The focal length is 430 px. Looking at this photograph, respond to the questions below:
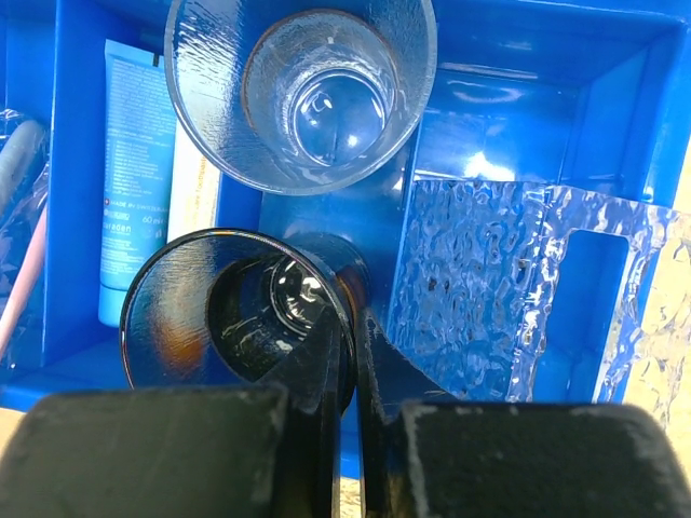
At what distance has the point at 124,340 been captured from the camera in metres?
0.143

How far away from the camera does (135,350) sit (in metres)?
0.146

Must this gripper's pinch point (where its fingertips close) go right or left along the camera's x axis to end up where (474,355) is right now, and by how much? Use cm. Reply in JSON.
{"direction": "right", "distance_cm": 4.2}

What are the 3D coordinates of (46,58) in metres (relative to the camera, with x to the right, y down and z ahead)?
(-0.177, -0.120, 0.242)

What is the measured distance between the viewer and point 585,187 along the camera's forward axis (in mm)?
194

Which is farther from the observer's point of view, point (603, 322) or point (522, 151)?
point (522, 151)

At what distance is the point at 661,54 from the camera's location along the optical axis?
5.93 inches

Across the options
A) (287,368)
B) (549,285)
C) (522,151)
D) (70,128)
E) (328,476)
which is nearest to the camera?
(328,476)

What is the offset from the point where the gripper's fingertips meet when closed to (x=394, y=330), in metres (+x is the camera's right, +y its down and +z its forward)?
(0.019, 0.011, 0.041)

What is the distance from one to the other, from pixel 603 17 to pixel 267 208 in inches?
6.97

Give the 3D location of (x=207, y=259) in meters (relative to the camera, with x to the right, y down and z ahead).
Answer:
(-0.054, -0.002, 0.157)

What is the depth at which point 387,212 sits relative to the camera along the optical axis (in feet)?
0.780

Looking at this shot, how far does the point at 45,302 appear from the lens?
20.3cm

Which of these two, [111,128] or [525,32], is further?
[111,128]

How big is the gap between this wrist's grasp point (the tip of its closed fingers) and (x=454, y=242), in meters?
0.048

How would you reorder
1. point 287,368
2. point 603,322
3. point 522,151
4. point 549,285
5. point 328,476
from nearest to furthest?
point 328,476 → point 287,368 → point 549,285 → point 603,322 → point 522,151

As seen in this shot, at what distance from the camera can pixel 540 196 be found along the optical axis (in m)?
0.126

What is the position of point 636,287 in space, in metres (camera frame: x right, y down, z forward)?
(0.099, 0.008, 0.148)

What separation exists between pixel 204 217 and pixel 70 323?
8.9 centimetres

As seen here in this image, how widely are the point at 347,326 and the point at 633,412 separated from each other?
9.1 cm

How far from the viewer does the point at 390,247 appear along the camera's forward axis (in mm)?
239

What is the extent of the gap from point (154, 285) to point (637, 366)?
0.588ft

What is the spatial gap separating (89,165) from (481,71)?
0.677 feet

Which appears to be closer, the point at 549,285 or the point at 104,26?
the point at 549,285

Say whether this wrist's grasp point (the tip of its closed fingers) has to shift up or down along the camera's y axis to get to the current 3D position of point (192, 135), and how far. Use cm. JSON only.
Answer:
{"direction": "up", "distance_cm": 5.8}

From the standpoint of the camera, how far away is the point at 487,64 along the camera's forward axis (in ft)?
0.677

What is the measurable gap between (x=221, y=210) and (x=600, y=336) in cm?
16.4
